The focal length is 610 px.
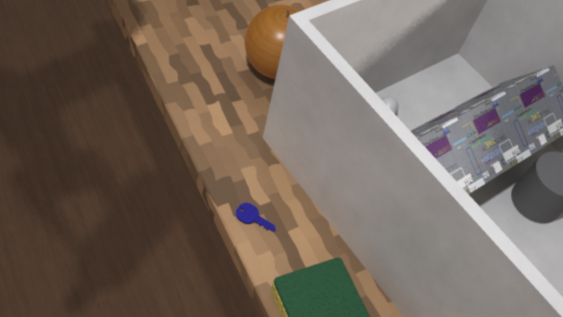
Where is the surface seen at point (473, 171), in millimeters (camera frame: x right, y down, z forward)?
(180, 12, 576)

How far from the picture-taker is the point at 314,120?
55.2 cm

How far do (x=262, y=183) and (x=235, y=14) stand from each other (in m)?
0.242

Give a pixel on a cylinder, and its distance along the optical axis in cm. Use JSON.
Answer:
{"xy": [549, 187], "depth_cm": 60.2}

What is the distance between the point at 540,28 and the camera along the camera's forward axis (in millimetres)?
663

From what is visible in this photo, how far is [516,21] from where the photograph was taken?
2.245 ft

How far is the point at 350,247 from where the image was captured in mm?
593

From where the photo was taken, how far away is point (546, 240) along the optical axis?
2.074 ft

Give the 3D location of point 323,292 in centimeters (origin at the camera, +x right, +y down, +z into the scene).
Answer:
(3.7, 11.8, 53.6)

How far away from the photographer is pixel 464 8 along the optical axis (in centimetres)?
68.5

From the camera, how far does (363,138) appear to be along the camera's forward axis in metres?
0.500

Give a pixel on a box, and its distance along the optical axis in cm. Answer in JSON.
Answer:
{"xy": [498, 127], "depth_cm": 59.6}

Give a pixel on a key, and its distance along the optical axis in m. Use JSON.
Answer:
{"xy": [252, 216], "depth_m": 0.593}

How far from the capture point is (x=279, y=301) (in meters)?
0.537
